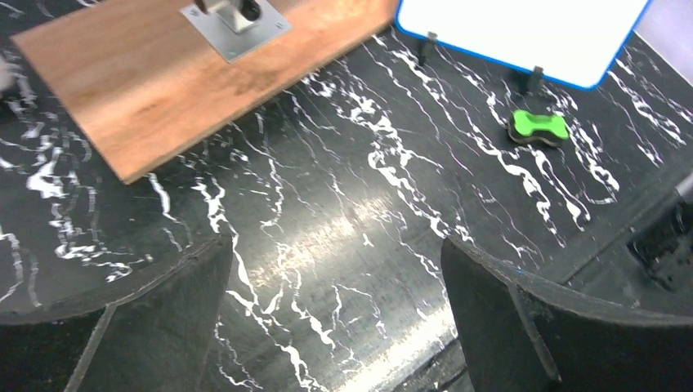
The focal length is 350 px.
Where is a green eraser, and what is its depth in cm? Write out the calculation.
Pixel: (530, 126)
Edges: (508, 125), (567, 131)
Span in the image = √((567 - 508)² + (131 - 125)²) = 59 px
Actual span ≈ 7.8 cm
Depth = focal length × actual span / span in the image = 350 × 7.8 / 59 = 46.3 cm
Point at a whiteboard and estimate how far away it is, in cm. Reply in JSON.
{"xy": [564, 36], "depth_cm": 46.0}
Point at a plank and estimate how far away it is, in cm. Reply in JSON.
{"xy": [150, 91], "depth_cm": 39.0}
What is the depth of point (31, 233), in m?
0.331
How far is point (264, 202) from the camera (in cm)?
37.8
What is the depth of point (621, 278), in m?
0.413
